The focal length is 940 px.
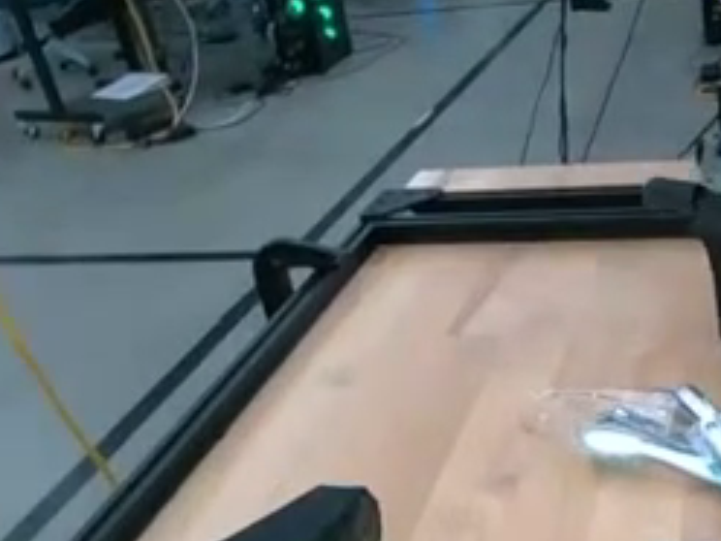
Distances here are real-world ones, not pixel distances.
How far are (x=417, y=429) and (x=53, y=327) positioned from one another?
2618mm

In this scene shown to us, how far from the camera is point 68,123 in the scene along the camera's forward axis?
5.050 m

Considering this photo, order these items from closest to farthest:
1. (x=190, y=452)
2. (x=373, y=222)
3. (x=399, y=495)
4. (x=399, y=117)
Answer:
(x=399, y=495) → (x=190, y=452) → (x=373, y=222) → (x=399, y=117)

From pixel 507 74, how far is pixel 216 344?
93.60 inches

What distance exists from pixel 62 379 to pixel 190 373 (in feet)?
1.203

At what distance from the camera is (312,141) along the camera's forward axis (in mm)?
4194

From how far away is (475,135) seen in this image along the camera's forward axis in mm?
3771

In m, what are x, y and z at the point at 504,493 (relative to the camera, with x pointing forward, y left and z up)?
(0.509, -0.079, -0.122)

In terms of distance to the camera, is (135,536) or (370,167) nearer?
(135,536)

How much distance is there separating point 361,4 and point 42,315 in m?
3.708

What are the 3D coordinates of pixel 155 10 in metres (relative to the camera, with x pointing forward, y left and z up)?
(5.106, 0.981, 1.290)

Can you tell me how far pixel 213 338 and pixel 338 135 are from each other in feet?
5.448

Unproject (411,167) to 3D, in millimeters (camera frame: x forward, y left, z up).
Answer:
(3618, -205, 385)

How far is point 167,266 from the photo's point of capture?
3.275m

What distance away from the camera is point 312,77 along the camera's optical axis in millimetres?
5217

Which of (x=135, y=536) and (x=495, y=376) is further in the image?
(x=495, y=376)

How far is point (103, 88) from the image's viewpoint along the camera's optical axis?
5008 millimetres

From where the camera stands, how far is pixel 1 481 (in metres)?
2.324

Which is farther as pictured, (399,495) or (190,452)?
(190,452)

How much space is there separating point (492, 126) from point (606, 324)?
10.759 feet

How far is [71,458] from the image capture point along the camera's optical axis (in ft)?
7.695

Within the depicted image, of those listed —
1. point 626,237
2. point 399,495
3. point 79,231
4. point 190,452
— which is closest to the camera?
point 399,495

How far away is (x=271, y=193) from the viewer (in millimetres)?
3676
